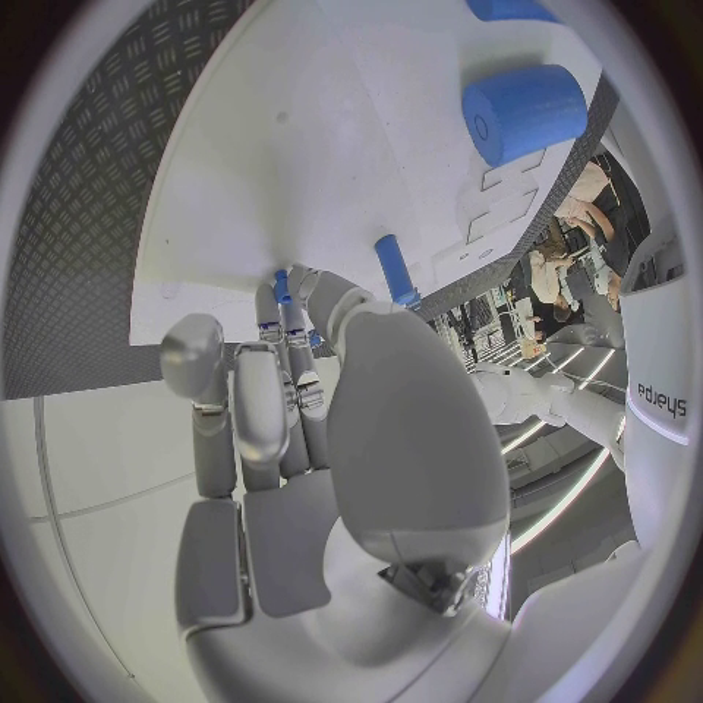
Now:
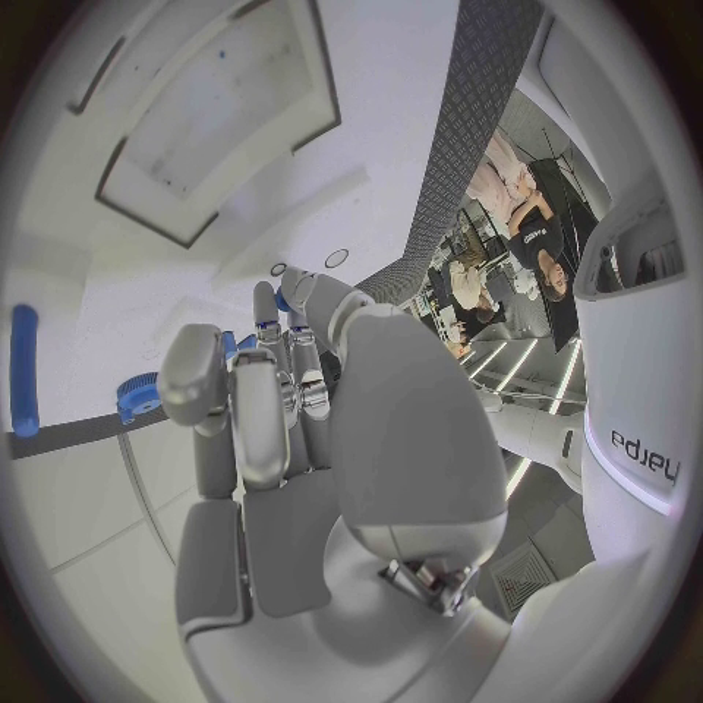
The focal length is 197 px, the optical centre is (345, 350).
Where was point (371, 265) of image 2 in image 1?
[497, 250]
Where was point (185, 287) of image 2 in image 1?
[423, 241]
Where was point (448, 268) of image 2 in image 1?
[529, 258]
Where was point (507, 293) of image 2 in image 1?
[587, 292]
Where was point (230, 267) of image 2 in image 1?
[448, 236]
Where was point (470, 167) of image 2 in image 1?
[568, 189]
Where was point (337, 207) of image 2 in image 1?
[504, 213]
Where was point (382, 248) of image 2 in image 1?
[508, 238]
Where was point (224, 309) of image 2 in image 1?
[423, 263]
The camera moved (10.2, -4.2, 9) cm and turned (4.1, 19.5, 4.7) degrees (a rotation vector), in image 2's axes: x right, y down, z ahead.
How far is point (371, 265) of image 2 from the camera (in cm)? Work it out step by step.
Same point in image 1: (497, 250)
Lens distortion: too large to triangulate
Depth by eye ~ 22.0 cm
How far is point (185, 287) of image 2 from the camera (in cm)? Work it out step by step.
Same point in image 1: (423, 241)
Lens distortion: too large to triangulate
Depth by eye ~ 9.3 cm
